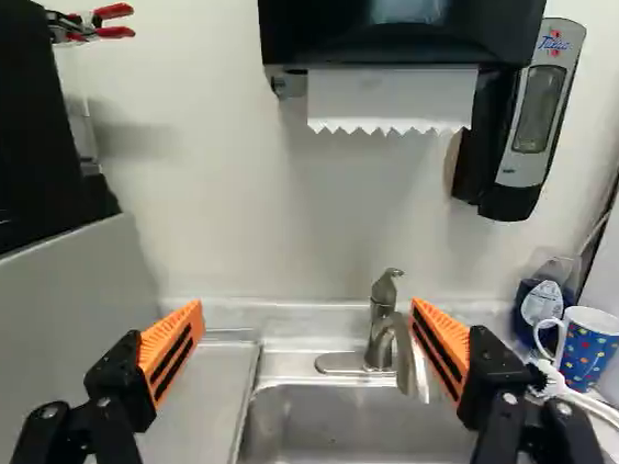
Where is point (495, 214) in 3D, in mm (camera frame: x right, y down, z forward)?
(316, -29, 452)

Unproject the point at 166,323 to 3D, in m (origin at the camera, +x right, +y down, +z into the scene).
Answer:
(-0.080, 0.051, 0.143)

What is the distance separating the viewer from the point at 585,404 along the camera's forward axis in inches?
16.59

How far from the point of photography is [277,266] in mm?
591

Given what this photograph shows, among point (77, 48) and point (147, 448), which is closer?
point (147, 448)

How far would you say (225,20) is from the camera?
1.462 feet

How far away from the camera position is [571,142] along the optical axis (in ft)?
1.617

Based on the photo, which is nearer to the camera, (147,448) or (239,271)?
(147,448)

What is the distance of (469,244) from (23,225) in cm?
73.6

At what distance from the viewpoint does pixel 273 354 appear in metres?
0.561

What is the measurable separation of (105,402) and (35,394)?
0.347 meters

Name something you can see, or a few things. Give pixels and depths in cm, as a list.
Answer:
- soap bottle [541,301]: 51.5 cm
- dotted mug [593,348]: 42.9 cm

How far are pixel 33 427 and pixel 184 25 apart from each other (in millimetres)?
563

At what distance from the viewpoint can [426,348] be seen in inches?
6.08

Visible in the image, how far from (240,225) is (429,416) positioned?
0.540 metres

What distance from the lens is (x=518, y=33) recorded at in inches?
10.48

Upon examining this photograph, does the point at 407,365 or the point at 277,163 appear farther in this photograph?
the point at 277,163

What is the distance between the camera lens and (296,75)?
32.5 centimetres
